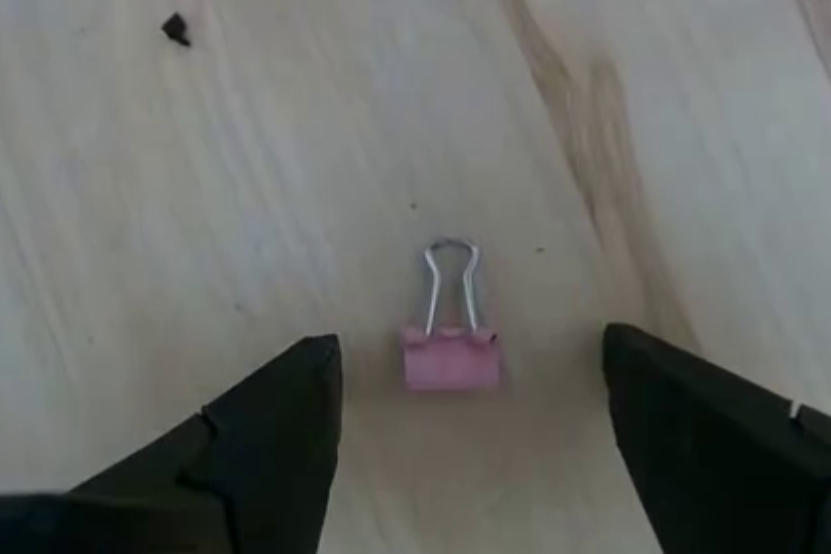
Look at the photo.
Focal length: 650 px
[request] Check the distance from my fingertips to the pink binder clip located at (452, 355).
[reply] 0.3 inches
